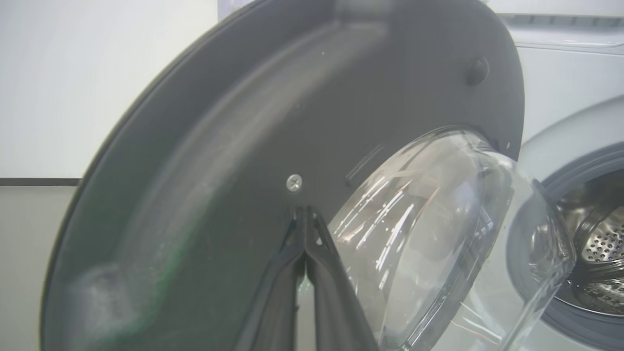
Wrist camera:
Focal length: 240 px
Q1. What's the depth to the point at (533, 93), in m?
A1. Roughly 0.293 m

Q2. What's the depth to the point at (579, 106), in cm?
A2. Roughly 26.9 cm

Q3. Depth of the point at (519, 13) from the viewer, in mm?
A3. Roughly 280 mm

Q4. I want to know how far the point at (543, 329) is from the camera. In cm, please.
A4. Roughly 37.1 cm

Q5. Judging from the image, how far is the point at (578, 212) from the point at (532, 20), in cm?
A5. Roughly 27.3 cm

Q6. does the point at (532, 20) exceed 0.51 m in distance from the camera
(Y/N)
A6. N

